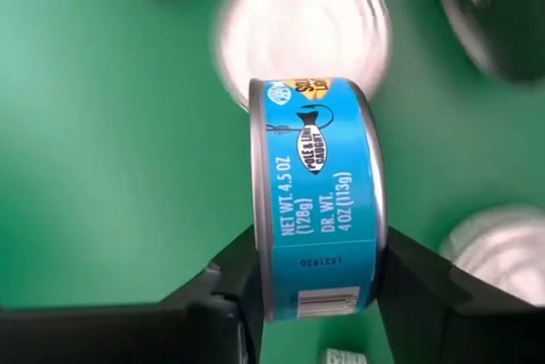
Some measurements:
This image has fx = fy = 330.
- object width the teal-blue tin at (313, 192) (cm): 3
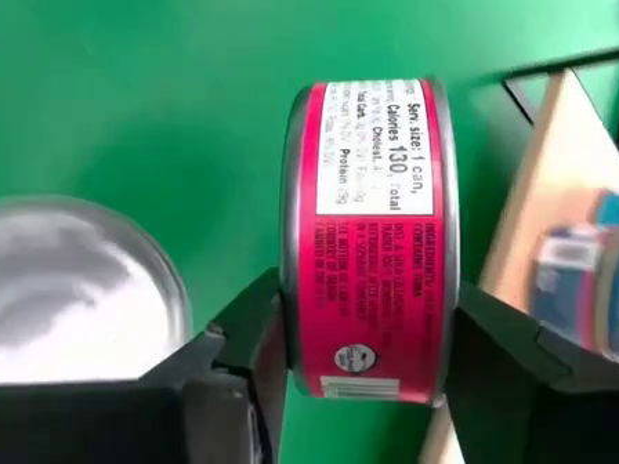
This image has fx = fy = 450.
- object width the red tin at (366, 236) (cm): 3
